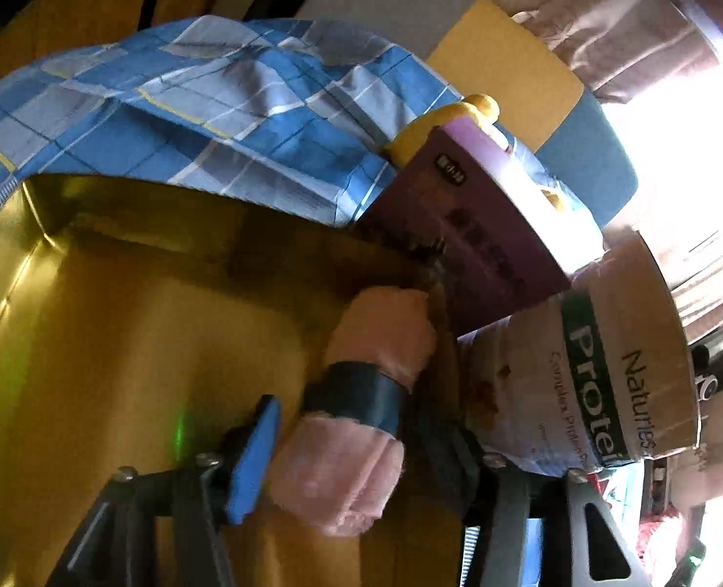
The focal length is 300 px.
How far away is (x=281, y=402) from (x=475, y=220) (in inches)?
5.19

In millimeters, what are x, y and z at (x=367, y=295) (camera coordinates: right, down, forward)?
(3, 1, 162)

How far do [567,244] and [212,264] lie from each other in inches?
7.91

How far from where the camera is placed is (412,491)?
0.137 metres

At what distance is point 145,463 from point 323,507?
0.283 ft

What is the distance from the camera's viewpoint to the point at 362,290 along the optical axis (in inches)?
6.77

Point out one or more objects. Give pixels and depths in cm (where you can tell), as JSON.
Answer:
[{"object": "blue checked bedcover", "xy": [195, 112], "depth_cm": 21.5}, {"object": "purple cardboard box", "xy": [469, 244], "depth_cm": 14.4}, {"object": "yellow glossy bin", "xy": [6, 293]}, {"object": "white protein tin", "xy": [595, 371], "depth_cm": 9.7}]

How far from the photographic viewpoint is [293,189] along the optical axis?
0.691 ft

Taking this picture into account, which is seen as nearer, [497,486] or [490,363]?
[497,486]

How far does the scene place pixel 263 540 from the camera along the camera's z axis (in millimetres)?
100

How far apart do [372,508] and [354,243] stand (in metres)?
0.123

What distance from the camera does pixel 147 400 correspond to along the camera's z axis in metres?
0.110

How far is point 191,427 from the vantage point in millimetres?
115

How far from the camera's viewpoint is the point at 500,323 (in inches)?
6.50

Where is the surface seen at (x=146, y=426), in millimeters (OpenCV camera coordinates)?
(-101, 60, 103)

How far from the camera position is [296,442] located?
0.385 feet

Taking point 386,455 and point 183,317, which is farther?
point 183,317

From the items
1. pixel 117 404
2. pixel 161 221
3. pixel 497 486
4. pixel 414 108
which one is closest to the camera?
pixel 497 486
